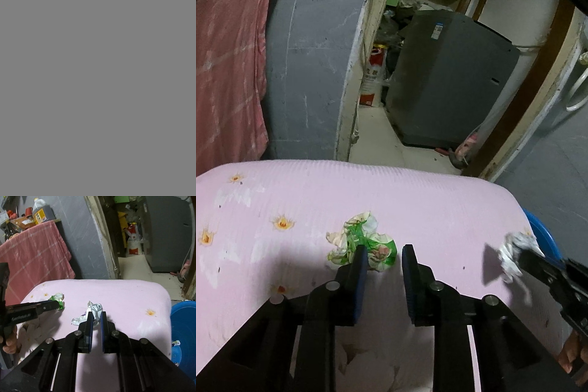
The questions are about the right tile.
<question>Nearer to camera: the green-and-white crumpled paper wrapper at (363, 238), or the pale pink ribbed foam mat at (412, 193)? Answer in a sentence.</question>
<answer>When the green-and-white crumpled paper wrapper at (363, 238) and the pale pink ribbed foam mat at (412, 193) are compared by distance to the camera, the closer is the green-and-white crumpled paper wrapper.</answer>
<question>Find the distance between the spot at (490, 77) and the camera. Answer in a sentence.</question>
<answer>The range from the camera to the spot at (490, 77) is 75.8cm.</answer>
<question>Depth check: is the spot at (276, 105) in front of the spot at (353, 338) from the camera's point of view? (Y/N)</question>
<answer>N.</answer>
<question>the depth at the spot at (309, 155)? Answer in a sentence.</question>
<answer>From where the picture was taken, the spot at (309, 155) is about 57.2cm away.</answer>
<question>Are the camera and the spot at (474, 136) separated by more than 73cm? (Y/N)</question>
<answer>Y.</answer>
